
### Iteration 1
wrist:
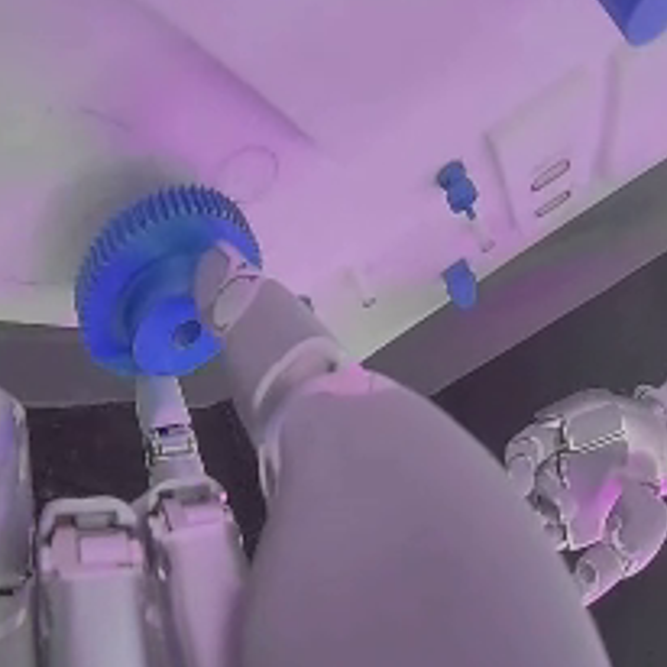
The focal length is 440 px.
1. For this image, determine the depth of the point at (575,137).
8.0 inches from the camera.

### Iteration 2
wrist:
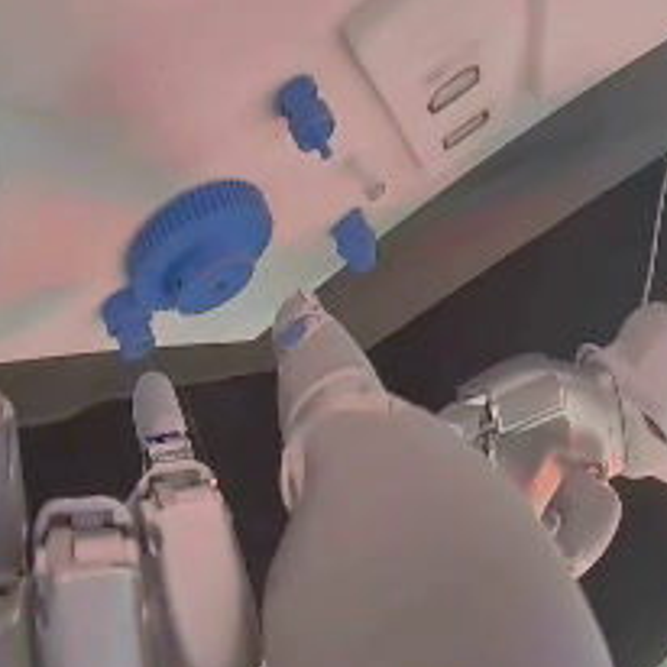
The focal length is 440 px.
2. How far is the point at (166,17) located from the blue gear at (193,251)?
Looks like 3.0 inches.
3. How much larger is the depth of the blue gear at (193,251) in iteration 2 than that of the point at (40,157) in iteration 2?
The blue gear at (193,251) in iteration 2 is 2.3 inches farther back.

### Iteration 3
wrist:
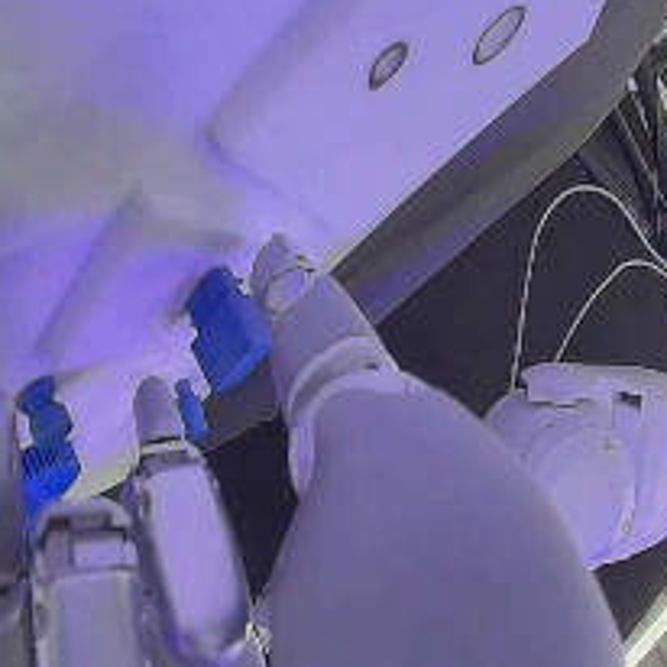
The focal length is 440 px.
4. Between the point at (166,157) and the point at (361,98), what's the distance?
approx 2.1 inches
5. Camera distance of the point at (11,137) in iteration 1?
Close to 3.5 inches.
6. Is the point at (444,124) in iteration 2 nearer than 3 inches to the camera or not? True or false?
False.

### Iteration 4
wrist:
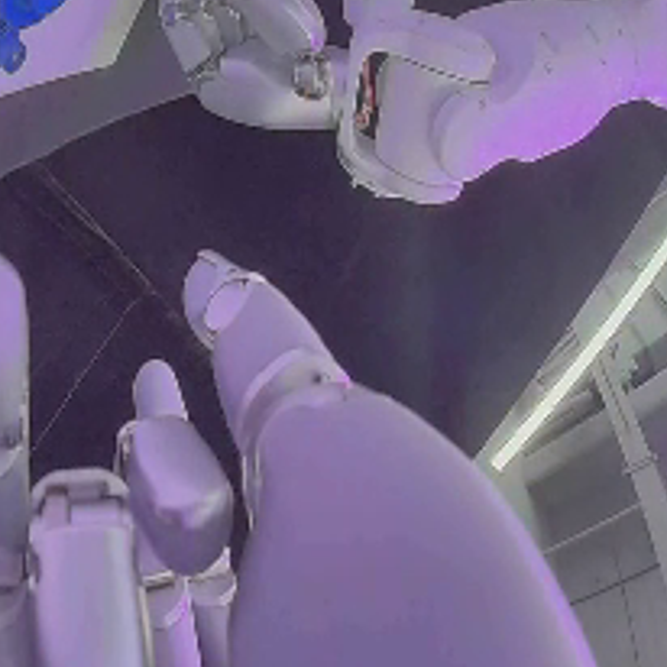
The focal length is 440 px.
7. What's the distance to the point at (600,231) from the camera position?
49.5 inches from the camera.
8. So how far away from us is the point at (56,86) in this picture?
11.2 inches.
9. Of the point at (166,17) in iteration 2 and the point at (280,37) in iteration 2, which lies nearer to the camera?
Pretty sure it's the point at (166,17) in iteration 2.

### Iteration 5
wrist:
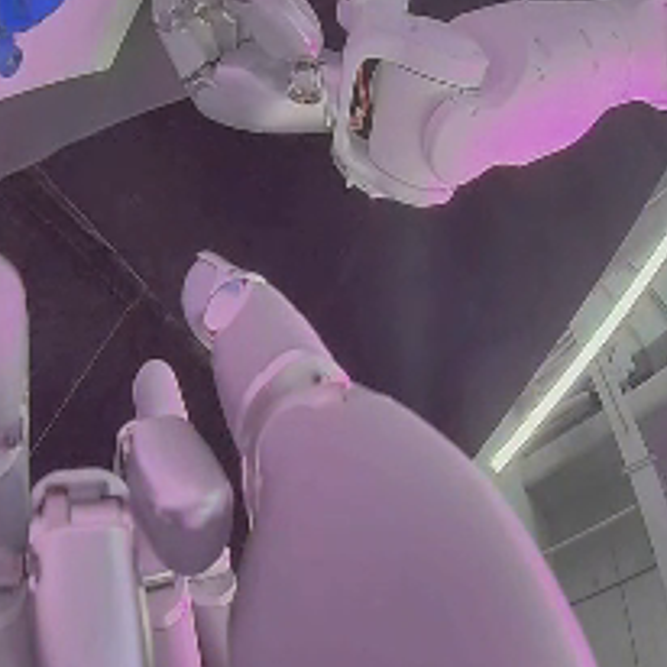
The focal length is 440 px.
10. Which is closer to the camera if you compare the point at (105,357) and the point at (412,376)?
That's the point at (105,357).
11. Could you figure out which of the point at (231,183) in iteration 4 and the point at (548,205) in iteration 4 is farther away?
The point at (548,205) in iteration 4 is further away.
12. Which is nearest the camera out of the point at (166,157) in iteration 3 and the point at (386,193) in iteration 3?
Should be the point at (166,157) in iteration 3.
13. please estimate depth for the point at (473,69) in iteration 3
Around 5.8 inches.
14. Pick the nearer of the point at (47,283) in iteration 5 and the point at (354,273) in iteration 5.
Going with the point at (47,283) in iteration 5.
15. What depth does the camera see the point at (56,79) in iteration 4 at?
Approximately 10.9 inches.
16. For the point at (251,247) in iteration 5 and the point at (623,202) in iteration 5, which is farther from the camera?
the point at (623,202) in iteration 5
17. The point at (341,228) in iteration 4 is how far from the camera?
I'd estimate 43.0 inches.
